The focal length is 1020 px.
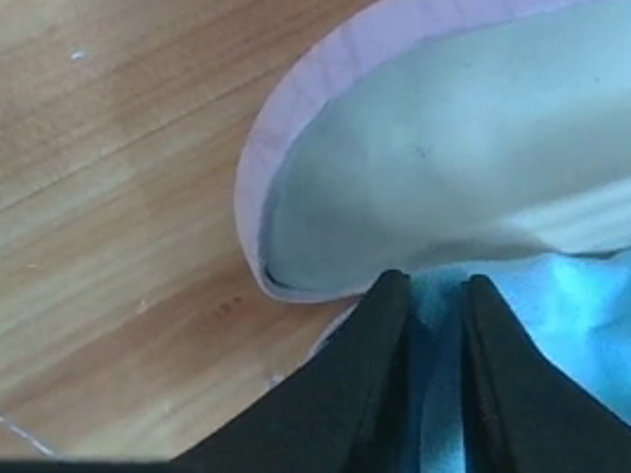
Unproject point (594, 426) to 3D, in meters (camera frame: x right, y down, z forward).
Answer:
(0.024, 0.016, 0.085)

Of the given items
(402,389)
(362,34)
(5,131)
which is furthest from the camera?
(5,131)

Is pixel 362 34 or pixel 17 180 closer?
pixel 362 34

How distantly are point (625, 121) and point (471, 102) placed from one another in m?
0.030

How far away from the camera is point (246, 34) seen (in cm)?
15.2

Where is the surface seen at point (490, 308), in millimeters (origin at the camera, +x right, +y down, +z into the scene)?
(20, 8, 118)

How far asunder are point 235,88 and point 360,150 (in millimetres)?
21

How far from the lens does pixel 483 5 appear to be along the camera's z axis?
0.124 m

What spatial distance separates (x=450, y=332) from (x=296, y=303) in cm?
4.4

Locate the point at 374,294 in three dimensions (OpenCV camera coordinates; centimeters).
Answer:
(0.8, 0.7, 12.6)

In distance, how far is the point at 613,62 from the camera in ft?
0.536

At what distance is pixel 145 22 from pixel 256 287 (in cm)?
4.5

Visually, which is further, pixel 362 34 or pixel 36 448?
pixel 36 448

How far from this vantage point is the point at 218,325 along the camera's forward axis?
16.4 centimetres

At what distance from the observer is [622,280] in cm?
17.3

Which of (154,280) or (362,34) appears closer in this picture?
(362,34)

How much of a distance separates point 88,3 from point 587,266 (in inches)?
3.58

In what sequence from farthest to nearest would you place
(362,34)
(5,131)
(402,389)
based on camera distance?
1. (5,131)
2. (362,34)
3. (402,389)

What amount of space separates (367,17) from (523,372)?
0.050 meters

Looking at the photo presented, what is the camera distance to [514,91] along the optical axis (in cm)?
16.0

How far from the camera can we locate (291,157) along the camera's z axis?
5.10 inches

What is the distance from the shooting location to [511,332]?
4.35 inches

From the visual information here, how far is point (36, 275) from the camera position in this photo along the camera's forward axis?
153 mm
